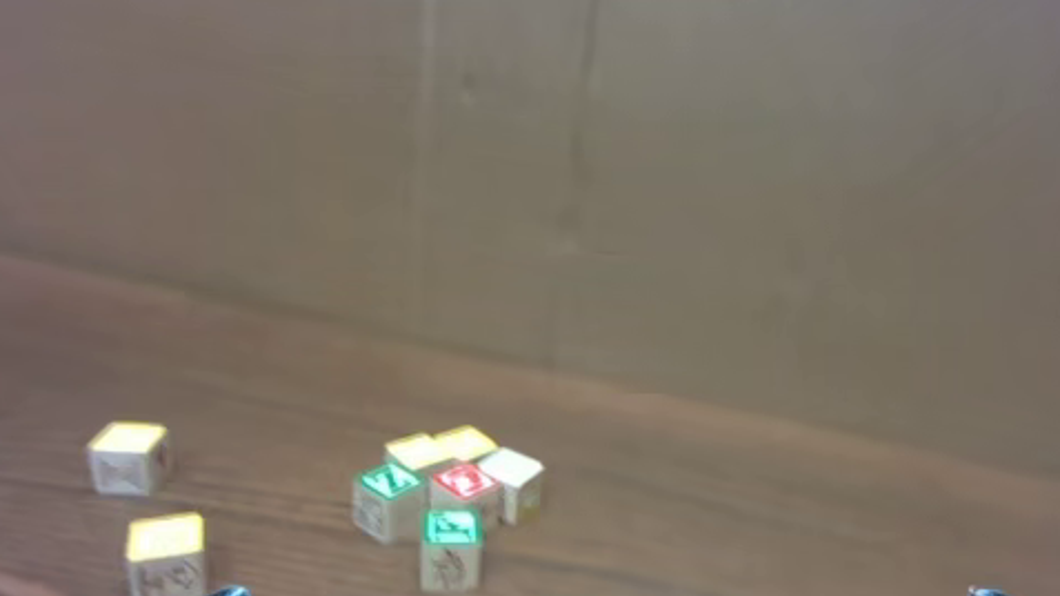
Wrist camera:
> Looking at the picture, what's the actual width of the green-topped cube @ (392, 490)? Tell me briefly.
Best guess: 40 mm.
> Depth of the green-topped cube @ (392, 490) from the viewer? Tell me briefly.
410 mm from the camera.
